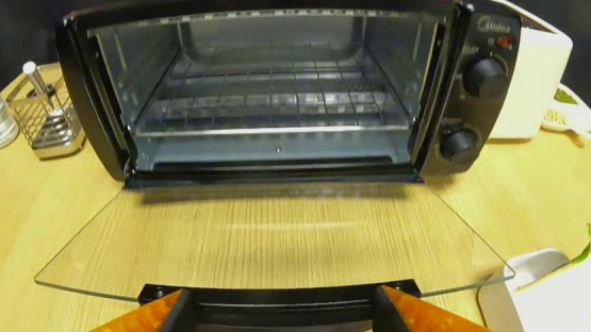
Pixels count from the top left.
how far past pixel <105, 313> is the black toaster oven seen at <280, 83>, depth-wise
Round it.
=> 0.18 metres
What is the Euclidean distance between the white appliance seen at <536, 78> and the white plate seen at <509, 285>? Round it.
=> 0.25 metres
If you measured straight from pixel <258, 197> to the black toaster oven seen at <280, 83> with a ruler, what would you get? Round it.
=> 0.17 metres
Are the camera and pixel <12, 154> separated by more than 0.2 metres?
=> yep
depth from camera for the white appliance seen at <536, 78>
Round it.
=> 0.29 metres
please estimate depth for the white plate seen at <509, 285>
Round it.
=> 0.19 metres
